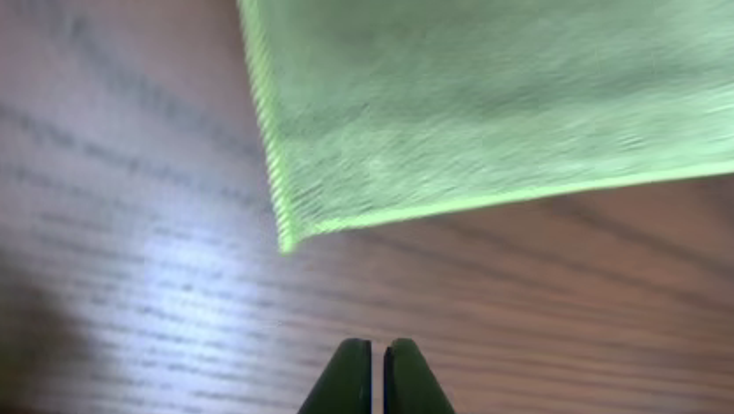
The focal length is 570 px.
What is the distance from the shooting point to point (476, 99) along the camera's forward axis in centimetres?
16.6

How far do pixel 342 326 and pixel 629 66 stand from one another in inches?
4.74

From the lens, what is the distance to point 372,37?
0.511 ft

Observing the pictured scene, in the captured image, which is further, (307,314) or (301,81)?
(307,314)

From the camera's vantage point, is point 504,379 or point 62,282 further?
point 504,379

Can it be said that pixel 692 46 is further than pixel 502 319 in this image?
No

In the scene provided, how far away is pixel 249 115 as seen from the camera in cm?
15.9

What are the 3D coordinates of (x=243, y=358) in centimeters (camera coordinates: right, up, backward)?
(-3.9, -4.8, -18.6)

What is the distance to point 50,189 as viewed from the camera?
15.8cm

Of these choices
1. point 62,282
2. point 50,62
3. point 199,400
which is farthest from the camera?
point 199,400

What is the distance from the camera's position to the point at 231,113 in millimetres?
158

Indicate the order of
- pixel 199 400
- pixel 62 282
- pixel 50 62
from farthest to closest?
pixel 199 400 > pixel 62 282 > pixel 50 62

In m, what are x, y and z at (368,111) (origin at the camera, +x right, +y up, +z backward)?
(0.000, 0.027, -0.163)

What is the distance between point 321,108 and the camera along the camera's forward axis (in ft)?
0.527

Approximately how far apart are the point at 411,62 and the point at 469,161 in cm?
3.5

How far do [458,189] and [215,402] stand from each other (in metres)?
0.104

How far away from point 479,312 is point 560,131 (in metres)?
0.065

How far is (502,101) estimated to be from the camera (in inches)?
6.59

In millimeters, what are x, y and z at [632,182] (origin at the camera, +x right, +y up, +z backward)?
(86, 8, -183)

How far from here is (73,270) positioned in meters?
0.168

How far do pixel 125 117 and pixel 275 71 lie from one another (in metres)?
0.042

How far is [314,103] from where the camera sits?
0.524ft

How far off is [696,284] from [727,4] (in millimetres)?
95
